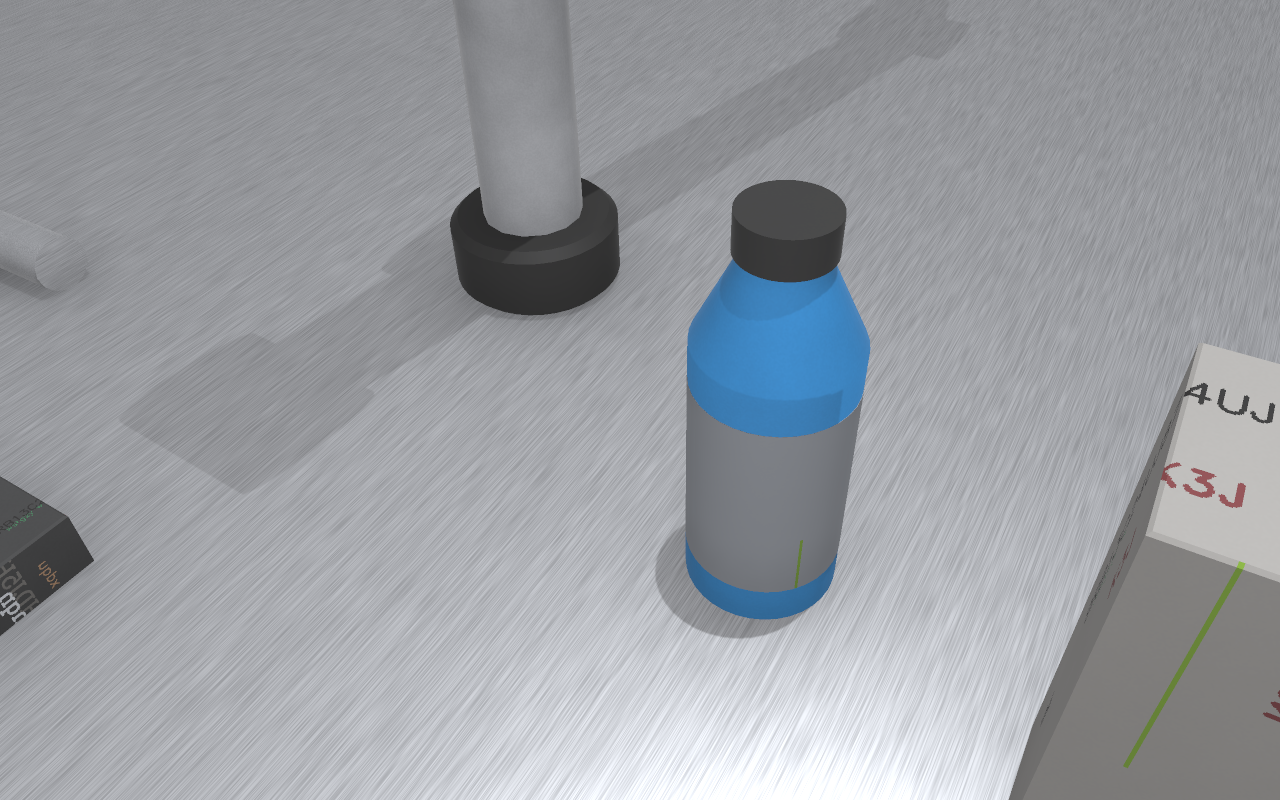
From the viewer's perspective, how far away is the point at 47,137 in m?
0.620

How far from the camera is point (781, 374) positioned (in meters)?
0.278

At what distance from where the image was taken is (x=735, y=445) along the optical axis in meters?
0.297

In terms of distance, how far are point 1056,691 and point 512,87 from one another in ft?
0.977

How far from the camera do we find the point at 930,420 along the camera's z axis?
0.417 metres

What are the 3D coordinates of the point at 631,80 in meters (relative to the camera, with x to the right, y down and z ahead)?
(-0.005, -0.205, 0.659)

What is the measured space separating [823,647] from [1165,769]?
138 millimetres

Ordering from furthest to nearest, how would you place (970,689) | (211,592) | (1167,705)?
(211,592) → (970,689) → (1167,705)

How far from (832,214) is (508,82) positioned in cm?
19.5

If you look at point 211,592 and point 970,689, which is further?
point 211,592

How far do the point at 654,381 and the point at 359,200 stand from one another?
22.1 cm

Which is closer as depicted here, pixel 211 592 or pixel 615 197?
pixel 211 592

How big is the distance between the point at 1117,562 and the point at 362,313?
359mm

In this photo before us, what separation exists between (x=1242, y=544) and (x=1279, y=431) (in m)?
0.033

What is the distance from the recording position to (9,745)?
31.9cm

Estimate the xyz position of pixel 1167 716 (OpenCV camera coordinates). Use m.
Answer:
(0.102, 0.061, 0.199)

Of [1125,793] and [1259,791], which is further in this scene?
[1125,793]

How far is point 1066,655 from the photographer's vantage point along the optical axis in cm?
27.3

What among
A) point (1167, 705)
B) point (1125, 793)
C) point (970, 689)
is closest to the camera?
point (1167, 705)

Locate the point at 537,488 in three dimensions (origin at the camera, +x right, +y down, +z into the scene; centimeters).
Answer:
(-3.9, 3.4, 39.4)

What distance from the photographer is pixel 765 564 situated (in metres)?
0.327

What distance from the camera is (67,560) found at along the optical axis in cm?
36.2

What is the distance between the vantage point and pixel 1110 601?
0.649 feet
